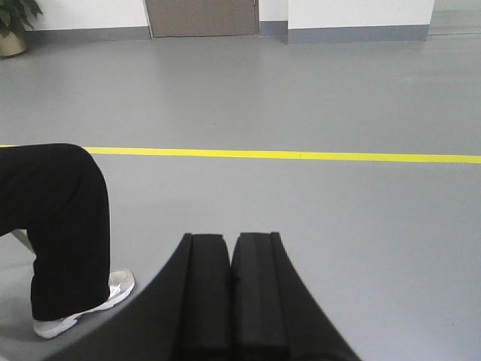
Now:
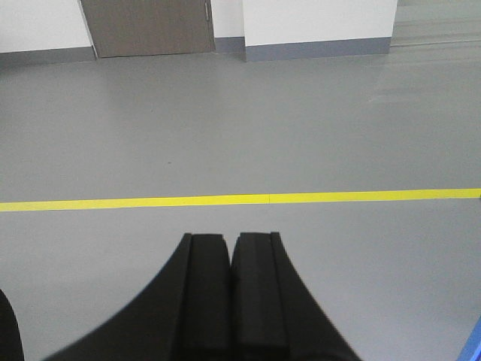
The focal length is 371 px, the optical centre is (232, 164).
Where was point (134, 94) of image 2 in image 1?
[185, 68]
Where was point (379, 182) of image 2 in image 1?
[401, 147]
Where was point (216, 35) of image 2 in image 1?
[261, 19]
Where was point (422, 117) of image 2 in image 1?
[450, 96]
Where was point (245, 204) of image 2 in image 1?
[278, 158]
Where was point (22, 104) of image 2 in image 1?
[88, 73]
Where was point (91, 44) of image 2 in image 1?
[147, 24]
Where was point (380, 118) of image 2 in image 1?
[410, 95]
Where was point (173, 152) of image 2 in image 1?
[218, 116]
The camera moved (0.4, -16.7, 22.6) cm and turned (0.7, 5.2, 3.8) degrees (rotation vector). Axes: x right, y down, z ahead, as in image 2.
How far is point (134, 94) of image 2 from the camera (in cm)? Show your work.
In image 1: (185, 68)
Lens distortion: small
With the camera's turn undone = (185, 68) rotated by (-0.7, -5.2, -3.8) degrees = (144, 76)
Shift in y = 76 - 94 = -18 px
Pixels from centre = 76 - 164 = -88 px
Depth = (focal length * move down - pixels from centre * move ahead) / shift = (371 * (-16.7) - (-88) * 22.6) / (-18) = (-6195.7 - (-1988.8)) / (-18) = -4206.9 / (-18) = 233.7 cm
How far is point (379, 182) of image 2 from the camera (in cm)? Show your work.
In image 1: (401, 147)
Lens distortion: small
With the camera's turn undone = (401, 147) rotated by (-0.7, -5.2, -3.8) degrees = (361, 142)
Shift in y = 142 - 182 = -40 px
Pixels from centre = 142 - 164 = -22 px
Depth = (focal length * move down - pixels from centre * move ahead) / shift = (371 * (-16.7) - (-22) * 22.6) / (-40) = (-6195.7 - (-497.2)) / (-40) = -5698.5 / (-40) = 142.5 cm
